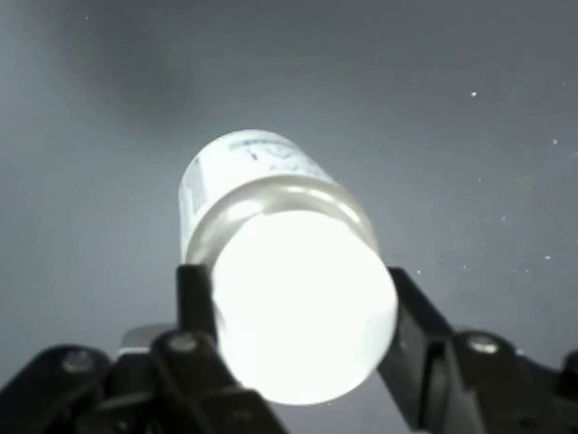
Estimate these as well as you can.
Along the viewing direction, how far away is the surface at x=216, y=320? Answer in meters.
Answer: 0.140 meters
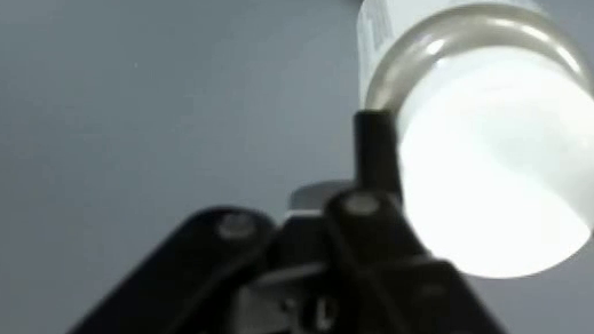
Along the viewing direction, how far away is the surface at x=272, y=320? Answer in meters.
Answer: 0.120 meters
